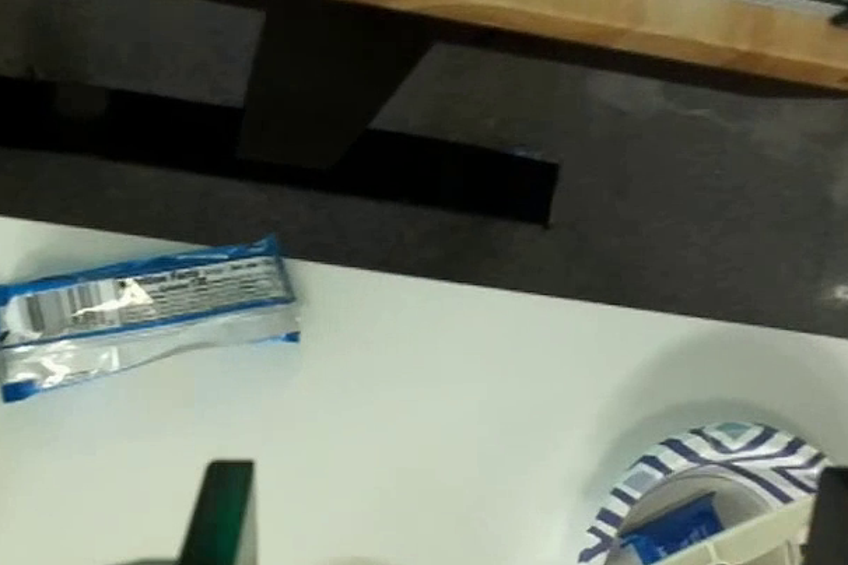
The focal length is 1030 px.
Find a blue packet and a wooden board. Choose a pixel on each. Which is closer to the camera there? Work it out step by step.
Blue packet: pixel (83, 323), depth ≈ 41.3 cm
Wooden board: pixel (792, 34), depth ≈ 50.6 cm
Comparison: 41.3 < 50.6
Closer: blue packet
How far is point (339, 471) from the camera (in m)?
0.463
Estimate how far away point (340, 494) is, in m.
0.464
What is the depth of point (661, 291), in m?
1.206
